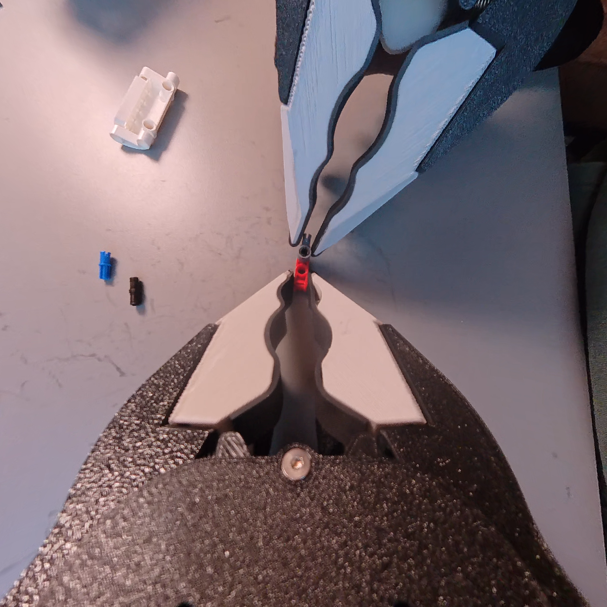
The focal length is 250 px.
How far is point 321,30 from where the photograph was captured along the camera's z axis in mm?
90

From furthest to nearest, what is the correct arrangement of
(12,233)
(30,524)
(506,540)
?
1. (12,233)
2. (30,524)
3. (506,540)

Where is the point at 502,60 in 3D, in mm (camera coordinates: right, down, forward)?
(67, -82, 86)

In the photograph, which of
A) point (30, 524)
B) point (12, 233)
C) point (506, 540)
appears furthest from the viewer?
point (12, 233)

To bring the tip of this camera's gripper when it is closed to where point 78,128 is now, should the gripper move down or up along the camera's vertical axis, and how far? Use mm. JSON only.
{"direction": "up", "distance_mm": 100}

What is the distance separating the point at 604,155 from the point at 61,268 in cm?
38.2

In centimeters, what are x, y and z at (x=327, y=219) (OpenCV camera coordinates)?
(1.2, -4.2, 12.6)

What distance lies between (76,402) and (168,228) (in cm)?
10.7

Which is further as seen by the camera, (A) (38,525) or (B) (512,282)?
(B) (512,282)

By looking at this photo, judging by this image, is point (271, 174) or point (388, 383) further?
point (271, 174)

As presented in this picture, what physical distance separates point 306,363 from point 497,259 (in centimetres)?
14.0

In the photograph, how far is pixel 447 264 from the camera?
0.162 meters

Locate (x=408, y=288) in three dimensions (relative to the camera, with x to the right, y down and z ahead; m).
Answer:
(0.065, -0.009, 0.157)

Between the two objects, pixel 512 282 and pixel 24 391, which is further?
pixel 512 282

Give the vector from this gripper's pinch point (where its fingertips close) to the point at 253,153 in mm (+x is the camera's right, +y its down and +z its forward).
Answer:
(-34, -87, 19)

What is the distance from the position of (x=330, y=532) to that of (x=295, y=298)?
0.384 ft

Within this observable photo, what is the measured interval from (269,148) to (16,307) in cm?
17.6

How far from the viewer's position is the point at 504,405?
145 mm

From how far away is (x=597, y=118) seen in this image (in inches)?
10.92

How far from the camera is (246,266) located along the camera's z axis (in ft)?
0.506

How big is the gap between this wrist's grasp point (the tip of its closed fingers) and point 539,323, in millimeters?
147

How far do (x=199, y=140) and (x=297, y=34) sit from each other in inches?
4.15

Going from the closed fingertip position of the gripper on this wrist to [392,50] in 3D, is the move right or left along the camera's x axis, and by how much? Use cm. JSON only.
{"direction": "right", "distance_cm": 3.8}

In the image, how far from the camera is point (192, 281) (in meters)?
0.150

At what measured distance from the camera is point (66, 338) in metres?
0.139

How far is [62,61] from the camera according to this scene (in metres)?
0.177

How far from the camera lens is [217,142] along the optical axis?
0.172 m
